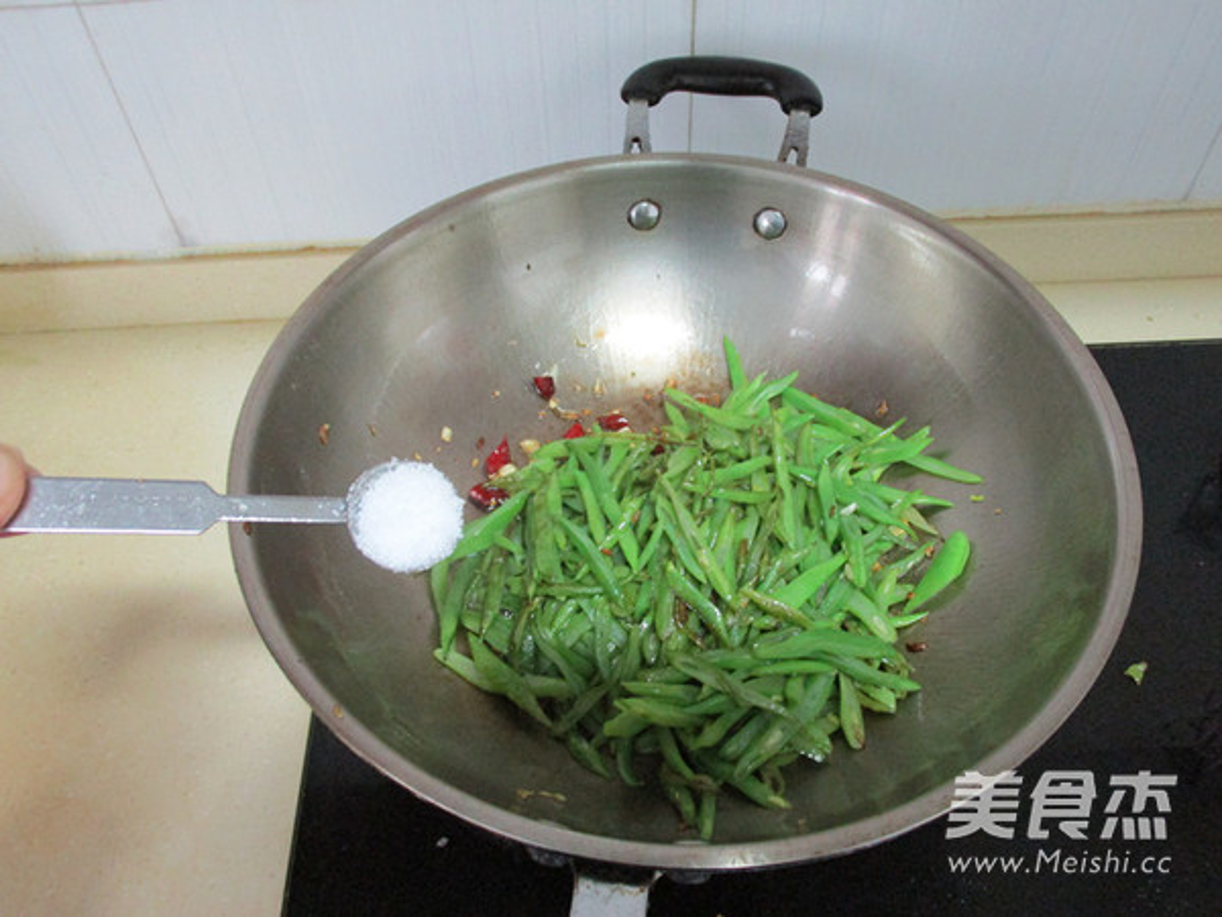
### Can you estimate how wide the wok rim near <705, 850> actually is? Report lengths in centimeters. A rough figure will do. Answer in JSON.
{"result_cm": 32}

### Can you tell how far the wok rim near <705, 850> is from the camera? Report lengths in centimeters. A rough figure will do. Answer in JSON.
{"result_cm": 43}

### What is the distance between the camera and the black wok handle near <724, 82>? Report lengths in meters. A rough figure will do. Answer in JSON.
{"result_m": 0.59}

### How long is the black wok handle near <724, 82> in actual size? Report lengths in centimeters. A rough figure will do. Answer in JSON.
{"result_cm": 8}

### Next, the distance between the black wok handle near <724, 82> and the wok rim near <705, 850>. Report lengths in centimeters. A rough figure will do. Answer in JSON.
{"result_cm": 33}

